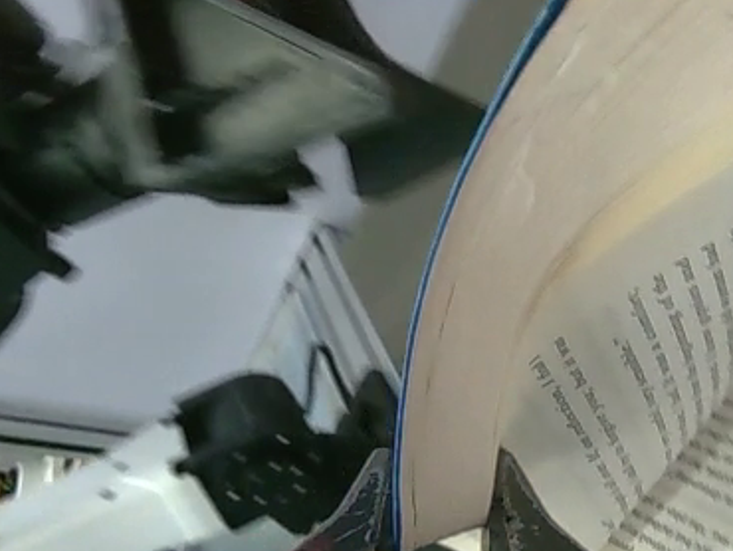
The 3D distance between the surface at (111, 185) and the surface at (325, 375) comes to 35.8 cm.
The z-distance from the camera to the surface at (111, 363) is 78.8 cm.
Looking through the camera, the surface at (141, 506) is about 43.1 cm away.
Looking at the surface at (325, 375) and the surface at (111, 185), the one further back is the surface at (325, 375).
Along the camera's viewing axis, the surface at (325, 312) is 70.7 cm out.
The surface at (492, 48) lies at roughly 57.5 cm from the camera.
